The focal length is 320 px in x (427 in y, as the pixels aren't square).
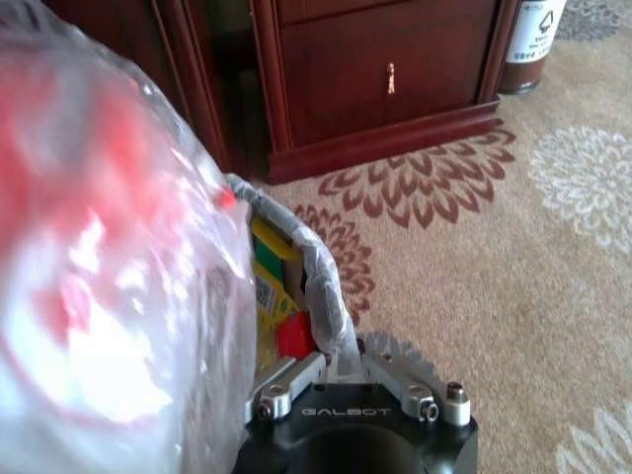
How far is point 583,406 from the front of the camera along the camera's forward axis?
493 millimetres

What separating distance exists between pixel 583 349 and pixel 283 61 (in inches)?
26.69

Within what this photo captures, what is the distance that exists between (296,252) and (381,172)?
2.117 ft

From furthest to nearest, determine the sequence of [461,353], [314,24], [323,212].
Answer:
[323,212] → [314,24] → [461,353]

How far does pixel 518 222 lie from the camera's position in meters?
0.688

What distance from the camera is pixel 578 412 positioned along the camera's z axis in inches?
19.24

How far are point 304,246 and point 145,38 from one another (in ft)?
1.433

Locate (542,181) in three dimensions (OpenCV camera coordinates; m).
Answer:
(0.520, -0.110, 0.746)

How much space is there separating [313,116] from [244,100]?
1.198ft

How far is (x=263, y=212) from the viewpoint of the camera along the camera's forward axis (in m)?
0.219

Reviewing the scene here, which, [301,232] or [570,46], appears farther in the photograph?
[570,46]

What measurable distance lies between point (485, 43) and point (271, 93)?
1.646 feet

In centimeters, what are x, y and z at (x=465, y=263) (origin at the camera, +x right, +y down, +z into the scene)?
(29.4, 2.9, 64.7)

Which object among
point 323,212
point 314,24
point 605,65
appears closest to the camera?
point 314,24

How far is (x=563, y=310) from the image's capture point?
0.576 m

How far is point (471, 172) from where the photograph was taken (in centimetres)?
77.9

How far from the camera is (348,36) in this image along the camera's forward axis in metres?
0.664

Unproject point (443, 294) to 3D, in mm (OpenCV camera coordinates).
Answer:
(237, 73, 614)

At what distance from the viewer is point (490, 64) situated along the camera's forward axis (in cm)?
76.4

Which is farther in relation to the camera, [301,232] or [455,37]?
[455,37]

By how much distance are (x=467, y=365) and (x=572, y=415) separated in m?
0.152

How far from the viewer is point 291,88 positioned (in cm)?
70.6

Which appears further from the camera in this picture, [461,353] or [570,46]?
[570,46]
